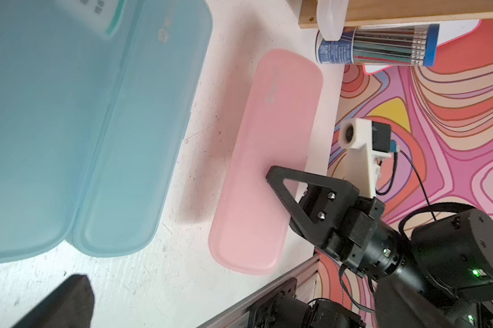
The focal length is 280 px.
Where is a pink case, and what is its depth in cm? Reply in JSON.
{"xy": [252, 218], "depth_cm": 28.4}
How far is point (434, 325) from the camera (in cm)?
7.0
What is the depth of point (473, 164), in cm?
66.0
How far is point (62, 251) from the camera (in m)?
0.20
